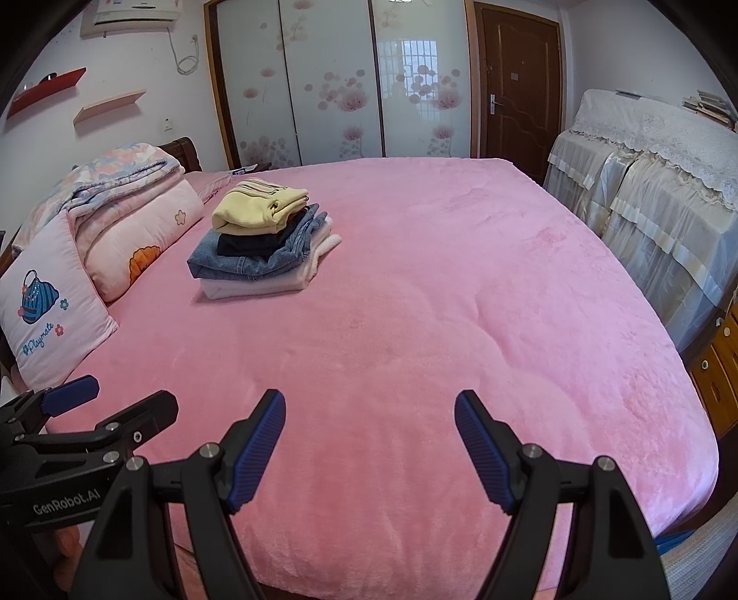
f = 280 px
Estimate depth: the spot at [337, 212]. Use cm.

Somewhere near 85.3 cm.

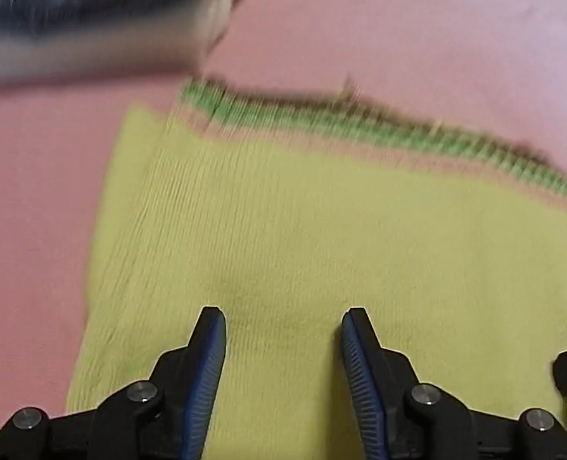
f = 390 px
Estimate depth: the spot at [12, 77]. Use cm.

Somewhere near 20.7 cm.

